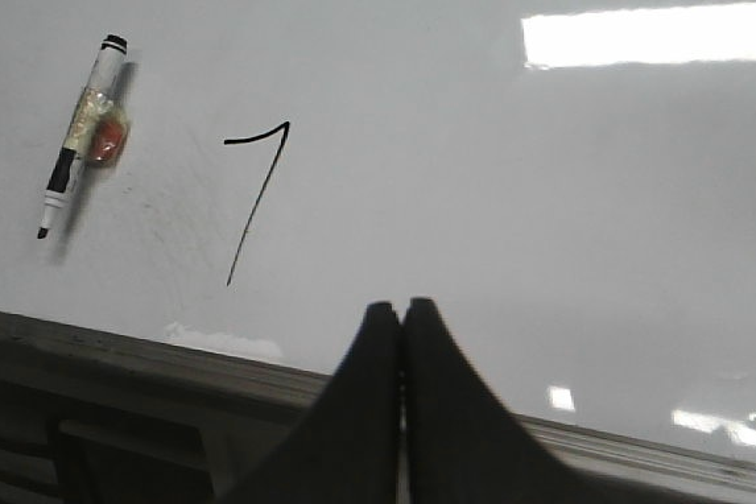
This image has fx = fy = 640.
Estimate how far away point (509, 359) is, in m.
0.307
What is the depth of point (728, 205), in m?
0.295
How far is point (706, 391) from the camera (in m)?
0.276
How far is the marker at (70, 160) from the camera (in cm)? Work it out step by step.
True size ~ 13.6 cm
Endpoints: (39, 238), (121, 38)
Size in pixels = sqrt((121 - 39)**2 + (238 - 38)**2) = 216 px
Distance = focal length * true size / size in pixels = 640 * 13.6 / 216 = 40.3 cm
